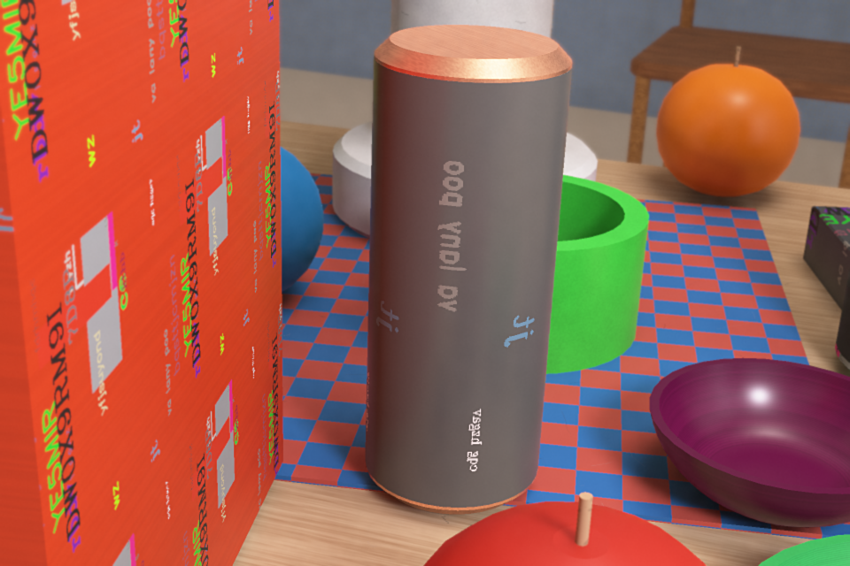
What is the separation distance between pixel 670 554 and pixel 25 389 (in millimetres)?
122

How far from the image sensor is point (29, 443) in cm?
19.4

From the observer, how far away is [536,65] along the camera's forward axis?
1.000 ft

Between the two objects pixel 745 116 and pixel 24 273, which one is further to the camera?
pixel 745 116

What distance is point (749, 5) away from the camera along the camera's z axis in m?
3.42

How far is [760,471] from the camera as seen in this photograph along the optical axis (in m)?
0.37

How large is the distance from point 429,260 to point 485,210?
2.1 cm

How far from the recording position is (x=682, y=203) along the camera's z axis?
62.3 cm

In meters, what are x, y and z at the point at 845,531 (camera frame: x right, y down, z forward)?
(0.123, 0.072, 0.352)

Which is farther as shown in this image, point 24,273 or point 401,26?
point 401,26

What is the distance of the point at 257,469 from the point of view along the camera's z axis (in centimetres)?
34.2

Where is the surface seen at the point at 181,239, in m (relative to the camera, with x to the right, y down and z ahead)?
(-0.052, -0.009, 0.258)

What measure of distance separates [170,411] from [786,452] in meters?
0.21

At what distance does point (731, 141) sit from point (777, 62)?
1724 mm

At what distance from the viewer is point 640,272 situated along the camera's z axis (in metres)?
0.45

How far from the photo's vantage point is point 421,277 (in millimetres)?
322
